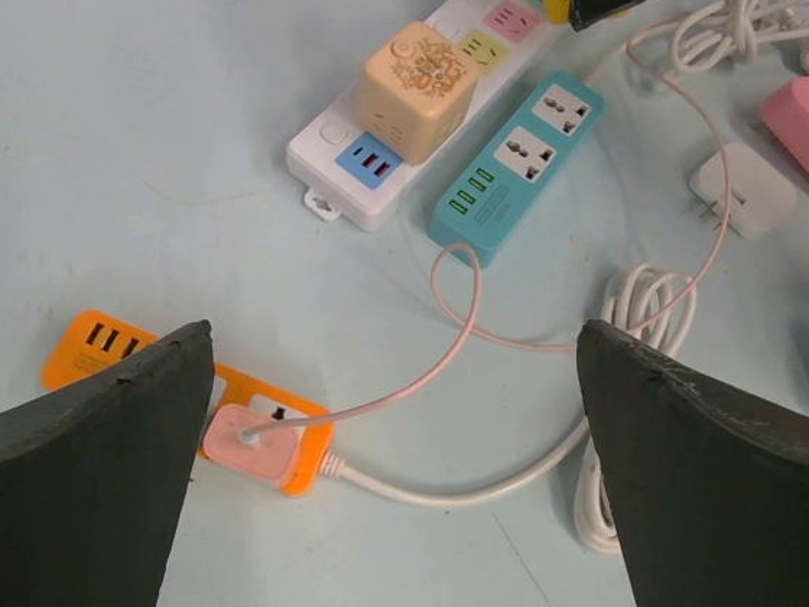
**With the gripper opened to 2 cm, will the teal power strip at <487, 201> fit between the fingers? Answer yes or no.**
No

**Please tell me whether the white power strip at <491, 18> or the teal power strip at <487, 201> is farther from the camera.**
The white power strip

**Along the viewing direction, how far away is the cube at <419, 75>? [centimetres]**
Approximately 36.5 cm

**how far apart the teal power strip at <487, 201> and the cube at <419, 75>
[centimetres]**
Approximately 9.2 cm

